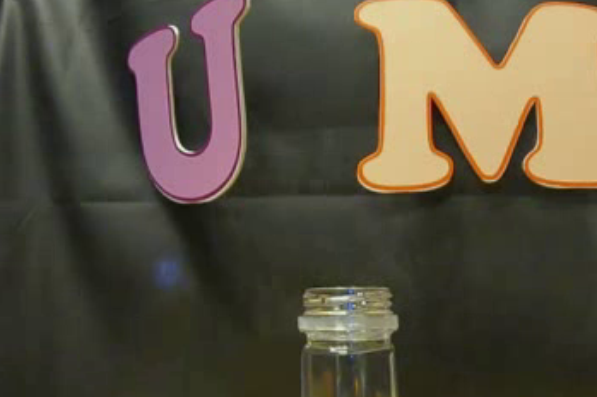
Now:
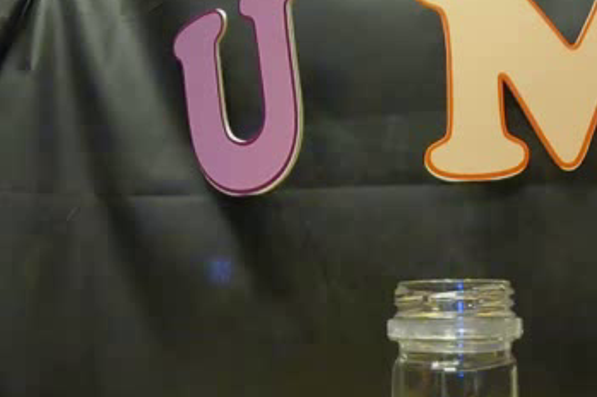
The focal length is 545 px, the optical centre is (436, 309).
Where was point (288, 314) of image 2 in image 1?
[230, 314]
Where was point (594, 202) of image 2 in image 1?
[514, 212]
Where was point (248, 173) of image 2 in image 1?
[195, 182]
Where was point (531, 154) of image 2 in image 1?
[455, 167]
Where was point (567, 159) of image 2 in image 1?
[488, 172]
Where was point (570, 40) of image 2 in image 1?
[496, 59]
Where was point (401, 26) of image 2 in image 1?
[341, 44]
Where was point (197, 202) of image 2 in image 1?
[147, 209]
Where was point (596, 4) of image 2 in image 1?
[524, 24]
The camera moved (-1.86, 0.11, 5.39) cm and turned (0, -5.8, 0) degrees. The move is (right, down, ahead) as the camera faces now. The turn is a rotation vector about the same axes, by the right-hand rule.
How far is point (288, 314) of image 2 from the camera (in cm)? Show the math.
Same point in image 1: (230, 314)
Lens distortion: too large to triangulate
Estimated depth ≈ 65.0 cm
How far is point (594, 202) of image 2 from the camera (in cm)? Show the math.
Same point in image 1: (514, 212)
Lens distortion: too large to triangulate
Estimated depth ≈ 57.0 cm
